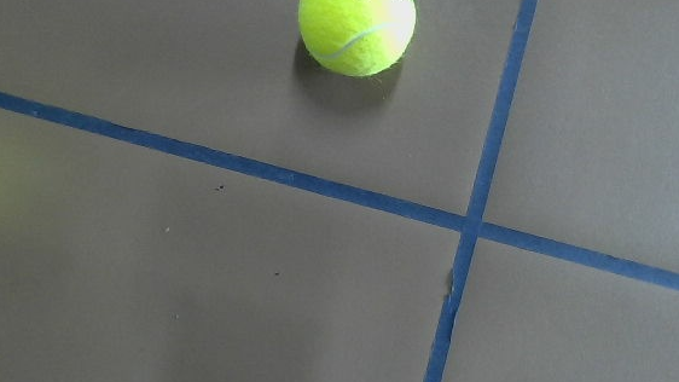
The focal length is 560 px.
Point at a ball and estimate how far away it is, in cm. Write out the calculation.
Position in the image: (358, 7)
Edge pixels: (299, 15), (415, 15)
Apparent size = 415 - 299 = 116 px
Actual size ~ 6.5 cm
Distance = focal length * actual size / apparent size = 560 * 6.5 / 116 = 31.4 cm
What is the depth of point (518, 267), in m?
0.35
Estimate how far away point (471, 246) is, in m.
0.35
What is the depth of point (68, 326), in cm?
35.0
